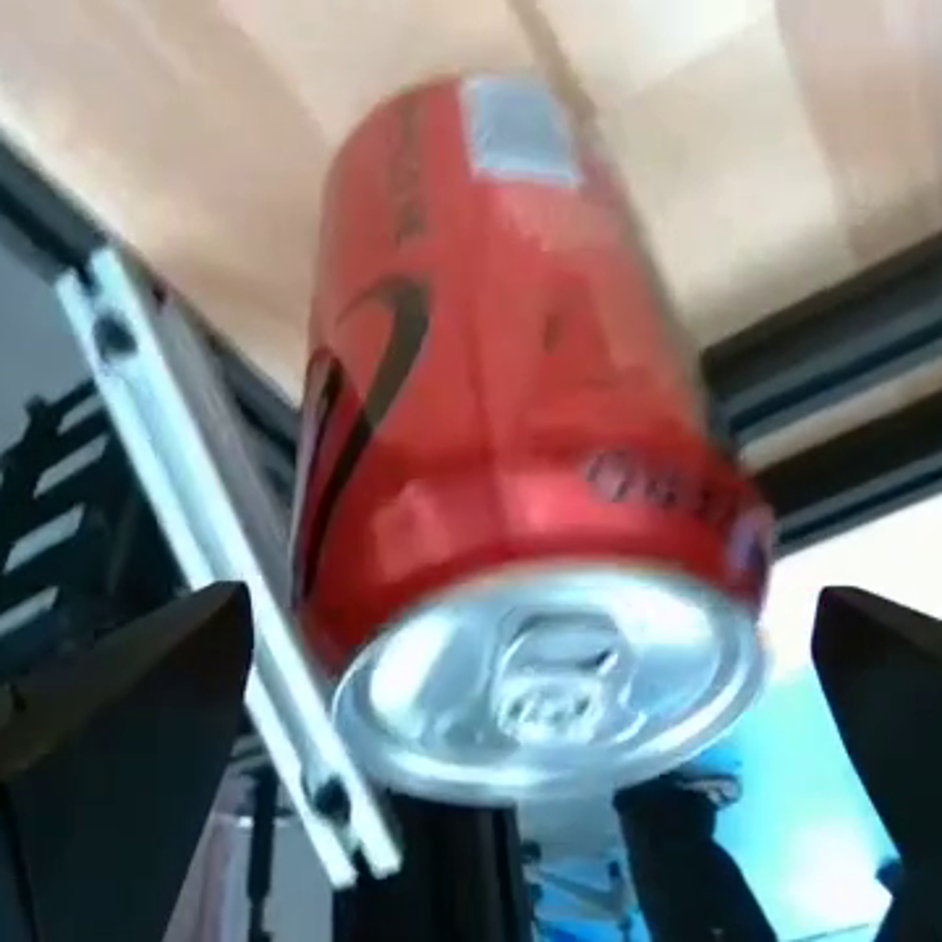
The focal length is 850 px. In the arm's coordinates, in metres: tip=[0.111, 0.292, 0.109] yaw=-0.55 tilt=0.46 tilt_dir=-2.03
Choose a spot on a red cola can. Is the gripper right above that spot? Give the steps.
Red cola can: at (535, 524)
Spot straight below the gripper: (489, 208)
Error right in the picture ≈ -0.004 m
Error up in the picture ≈ 0.027 m (as if seen from straight overhead; perspective puts the point's pixel below the landing spot)
Picture right, in the arm's axes = (cos(yaw), sin(yaw)) = (cos(-0.55), sin(-0.55)) = (0.853, -0.523)
Picture up, in the arm's axes = (-sin(yaw), cos(yaw)) = (0.523, 0.853)
Move = error right × picture right + error up × picture up = -0.004 × (0.853, -0.523) + 0.027 × (0.523, 0.853) = (0.011, 0.025) m
New position = tip + move = (0.111, 0.292) + (0.011, 0.025) = (0.122, 0.317) m
Length of the move = √(0.011² + 0.025²) = 0.027 m
Lined up (within 0.02 m)? 0.027 ≥ 0.02, so no
